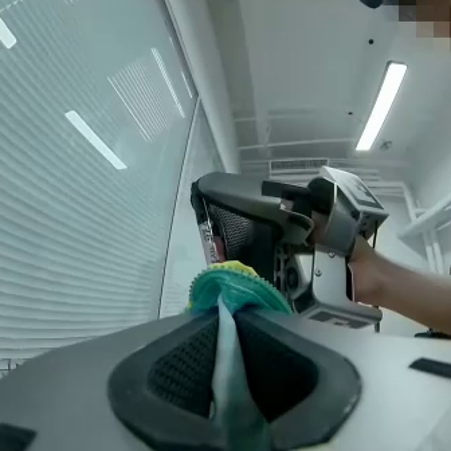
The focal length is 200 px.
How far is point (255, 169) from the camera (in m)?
3.213
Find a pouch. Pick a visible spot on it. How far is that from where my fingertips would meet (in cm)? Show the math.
Where the fingertips would meet: pixel (236, 295), depth ≈ 11.0 cm
Pouch: pixel (235, 290), depth ≈ 10.0 cm
Forward = object depth − fingertip depth = 10.0 − 11.0 = -1.0 cm
Right of the fingertips ≈ -0.1 cm
Down from the fingertips ≈ -0.8 cm
Straight-line distance = √(forward² + right² + down²) = √((-1.0)² + (-0.1)² + (-0.8)²) = 1.3 cm
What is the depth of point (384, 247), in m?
2.636
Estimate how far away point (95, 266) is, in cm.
49.8
